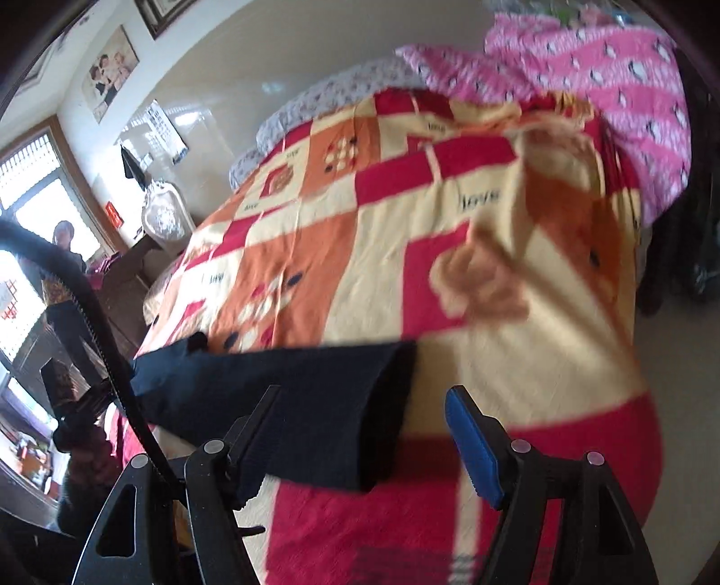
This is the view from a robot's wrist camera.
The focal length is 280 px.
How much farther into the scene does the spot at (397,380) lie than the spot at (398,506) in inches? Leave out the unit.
2.4

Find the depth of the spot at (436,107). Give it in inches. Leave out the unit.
27.0

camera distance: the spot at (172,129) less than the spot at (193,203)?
yes

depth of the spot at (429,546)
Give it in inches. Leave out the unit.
4.2

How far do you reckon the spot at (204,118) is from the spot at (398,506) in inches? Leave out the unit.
73.6

